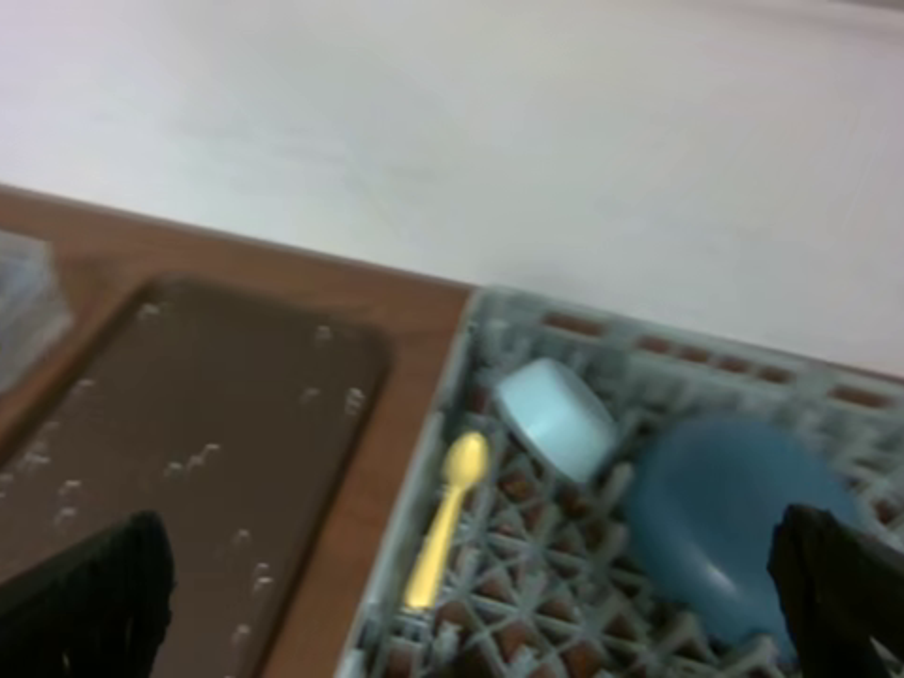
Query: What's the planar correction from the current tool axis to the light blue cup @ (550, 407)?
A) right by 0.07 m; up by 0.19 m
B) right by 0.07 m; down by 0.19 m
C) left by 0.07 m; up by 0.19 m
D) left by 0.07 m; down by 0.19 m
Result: B)
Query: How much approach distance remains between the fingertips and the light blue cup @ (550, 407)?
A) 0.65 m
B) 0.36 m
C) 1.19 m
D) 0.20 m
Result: B)
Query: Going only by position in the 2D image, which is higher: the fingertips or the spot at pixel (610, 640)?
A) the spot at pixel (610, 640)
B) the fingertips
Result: B)
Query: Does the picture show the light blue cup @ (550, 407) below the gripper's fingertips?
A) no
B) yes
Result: A)
